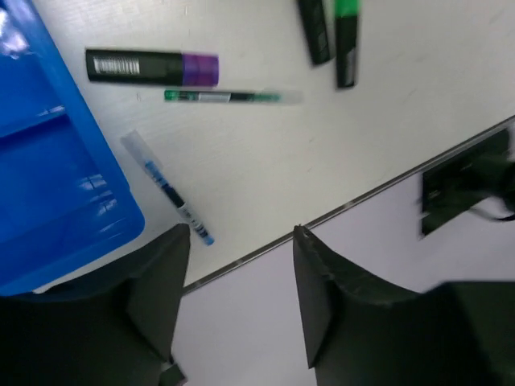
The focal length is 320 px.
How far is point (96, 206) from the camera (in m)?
0.28
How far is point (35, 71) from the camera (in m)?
0.23
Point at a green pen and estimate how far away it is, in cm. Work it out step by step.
Position in the image: (344, 62)
Endpoints: (335, 44), (357, 44)
Apparent span = 357 - 335 = 22 px
True span: about 2.4 cm
Depth = focal length * true span / apparent span = 320 * 2.4 / 22 = 34.9 cm
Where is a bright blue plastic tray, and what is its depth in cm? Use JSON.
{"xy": [68, 208], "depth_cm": 27.3}
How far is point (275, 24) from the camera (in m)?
0.30
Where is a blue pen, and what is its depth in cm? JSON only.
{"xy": [133, 142], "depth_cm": 28.0}
